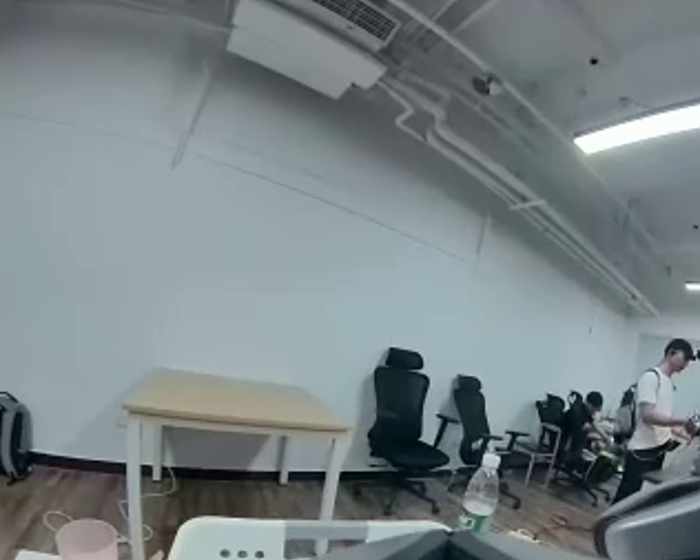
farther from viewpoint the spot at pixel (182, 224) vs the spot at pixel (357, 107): spot at pixel (357, 107)
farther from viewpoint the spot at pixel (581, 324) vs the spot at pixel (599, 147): spot at pixel (581, 324)
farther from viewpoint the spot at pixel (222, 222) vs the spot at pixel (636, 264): spot at pixel (636, 264)
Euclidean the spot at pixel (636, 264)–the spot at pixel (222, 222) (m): 5.56
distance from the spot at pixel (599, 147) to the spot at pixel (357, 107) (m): 1.92
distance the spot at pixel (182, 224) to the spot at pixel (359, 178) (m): 1.37
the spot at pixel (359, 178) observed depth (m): 2.84
